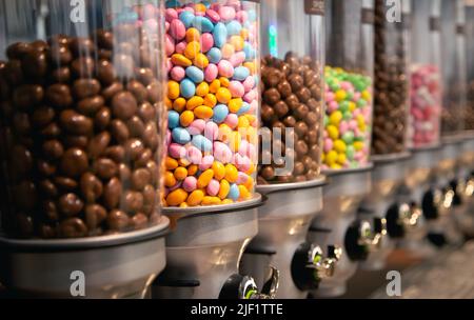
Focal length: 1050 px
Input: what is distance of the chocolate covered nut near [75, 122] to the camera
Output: Along the camera's viewing axis, the chocolate covered nut near [75, 122] is 33.2 inches out.
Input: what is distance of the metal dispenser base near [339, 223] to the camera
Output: Along the camera's viewing axis, the metal dispenser base near [339, 223] is 48.9 inches out.
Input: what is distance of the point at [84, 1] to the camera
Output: Along the camera's viewing axis, the point at [84, 1] is 34.1 inches out.
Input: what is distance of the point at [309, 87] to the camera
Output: Along the camera's viewing axis, the point at [309, 87] is 44.6 inches out.
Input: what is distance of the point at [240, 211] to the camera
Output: Along the camera's viewing axis, the point at [240, 211] is 38.7 inches out.
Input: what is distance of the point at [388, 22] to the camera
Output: Along the camera's viewing axis, the point at [388, 22] is 55.2 inches out.
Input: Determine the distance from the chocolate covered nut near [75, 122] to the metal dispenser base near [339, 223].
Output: The vector from the chocolate covered nut near [75, 122] to the metal dispenser base near [339, 223] has a length of 19.0 inches.
